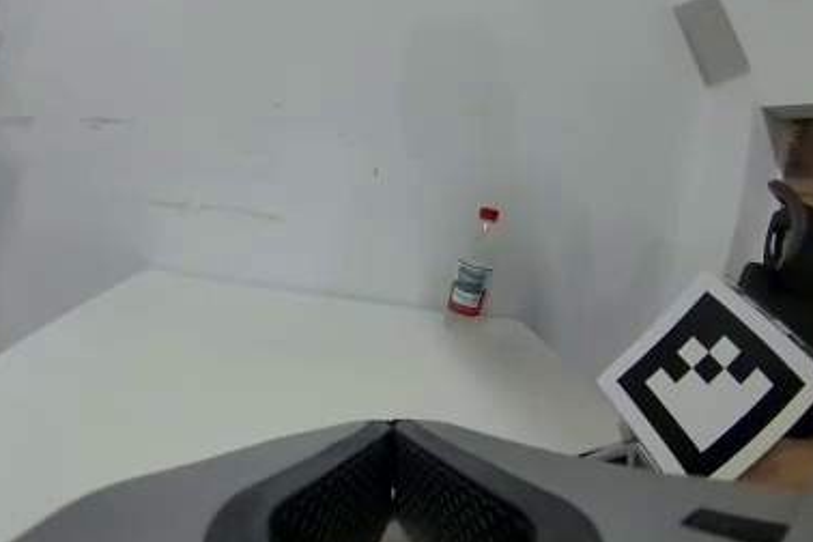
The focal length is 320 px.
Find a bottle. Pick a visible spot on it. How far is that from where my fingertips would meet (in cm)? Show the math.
Where the fingertips would meet: at (413, 400), depth ≈ 11.0 cm
Bottle: at (478, 263), depth ≈ 56.2 cm
Forward = object depth − fingertip depth = 56.2 − 11.0 = 45.2 cm
Right of the fingertips ≈ 14.7 cm
Down from the fingertips ≈ -3.1 cm
Total distance = √(forward² + right² + down²) = √(45.2² + 14.7² + (-3.1)²) = 47.6 cm
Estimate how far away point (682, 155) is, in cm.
68.6
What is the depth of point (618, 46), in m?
0.610
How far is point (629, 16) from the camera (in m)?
0.596
